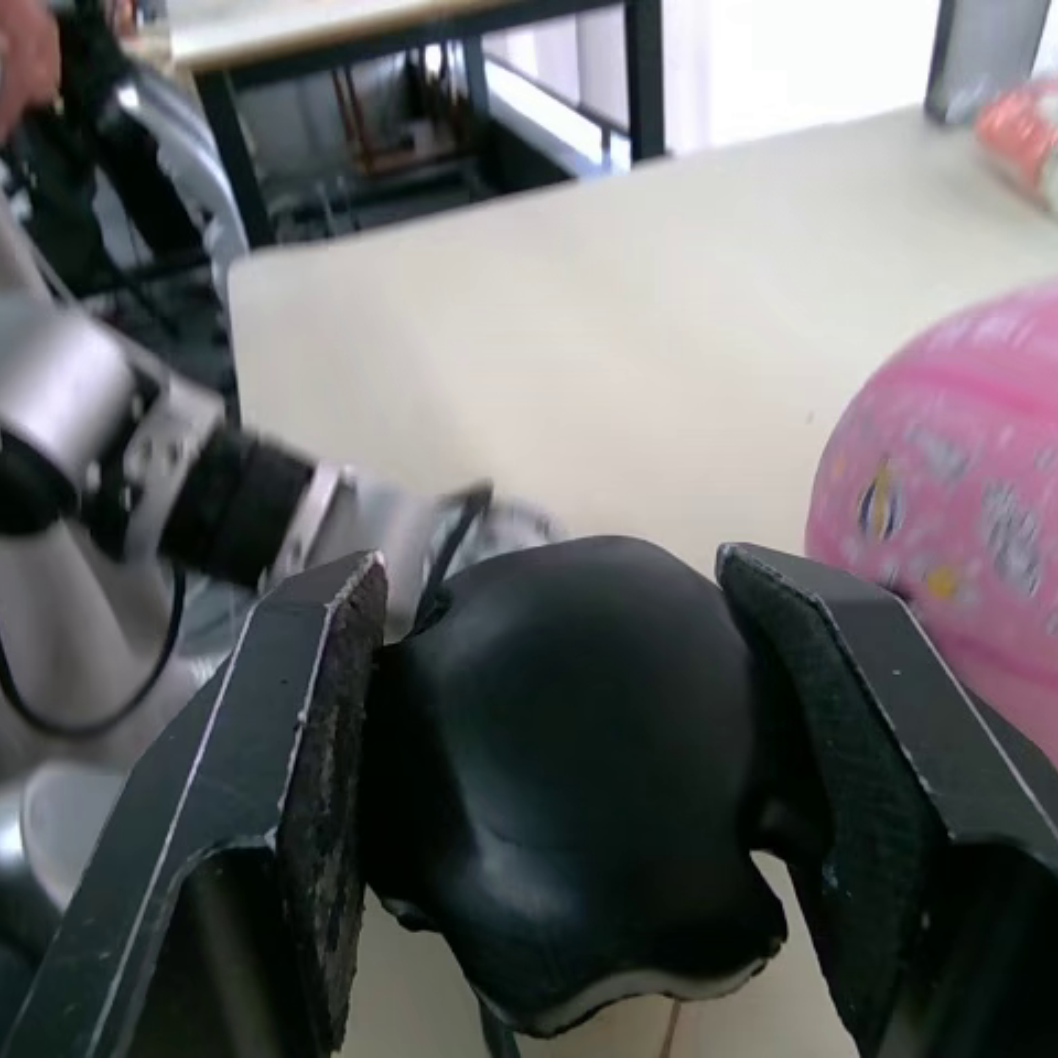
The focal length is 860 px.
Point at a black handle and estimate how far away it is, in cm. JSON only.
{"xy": [569, 792], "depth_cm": 7.0}
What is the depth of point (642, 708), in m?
0.07
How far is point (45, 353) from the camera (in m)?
0.29
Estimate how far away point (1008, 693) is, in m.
0.25
